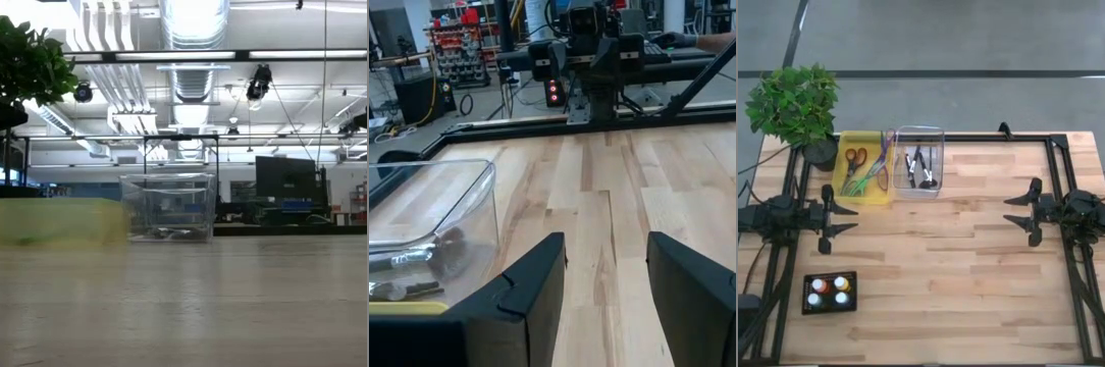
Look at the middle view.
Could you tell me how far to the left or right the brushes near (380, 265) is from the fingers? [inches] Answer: 9.0 inches left
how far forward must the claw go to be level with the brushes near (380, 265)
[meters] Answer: 0.212 meters
